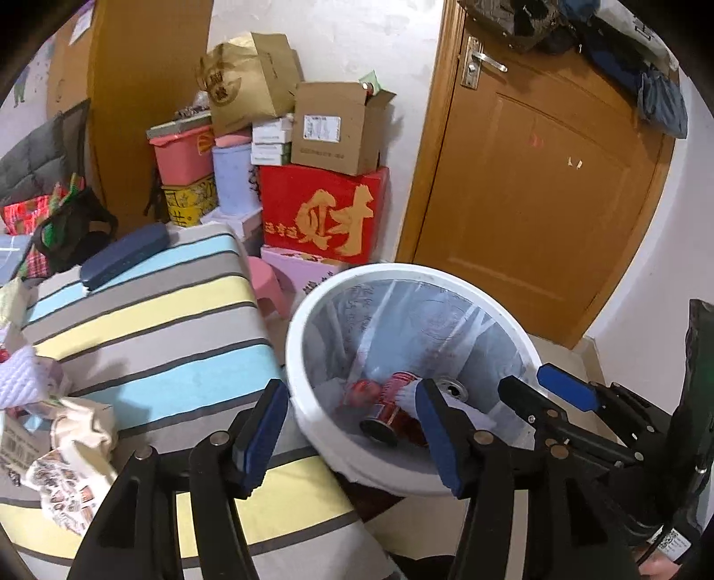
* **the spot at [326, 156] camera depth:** 26 inches
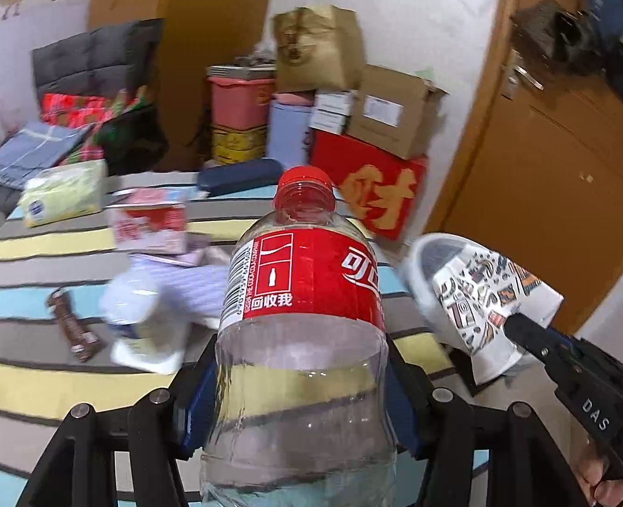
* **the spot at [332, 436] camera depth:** 3 inches
